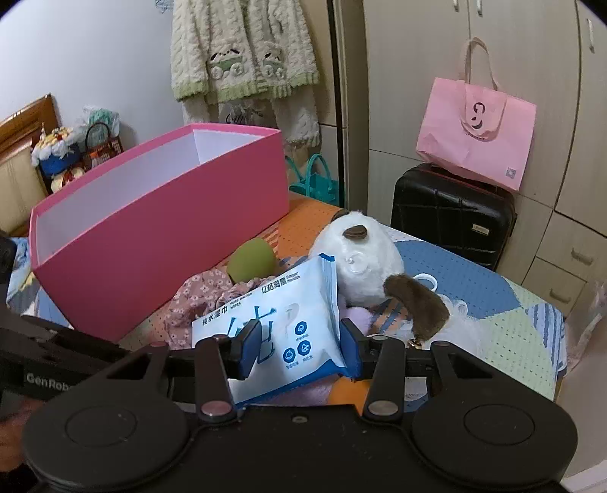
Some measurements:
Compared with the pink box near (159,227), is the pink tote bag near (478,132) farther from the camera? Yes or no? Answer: Yes.
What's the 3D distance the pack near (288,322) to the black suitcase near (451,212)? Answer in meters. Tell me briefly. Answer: Roughly 0.676 metres in a straight line.
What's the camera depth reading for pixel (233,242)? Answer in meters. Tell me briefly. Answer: It's 0.305 metres away.
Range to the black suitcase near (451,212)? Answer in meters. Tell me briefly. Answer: It's roughly 0.660 metres from the lens.
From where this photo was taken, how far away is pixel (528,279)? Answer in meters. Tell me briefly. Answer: I'd estimate 0.776 metres.
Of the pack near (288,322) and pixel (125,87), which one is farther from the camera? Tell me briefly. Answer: That would be pixel (125,87).
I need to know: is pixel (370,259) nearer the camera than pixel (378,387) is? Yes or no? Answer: No.
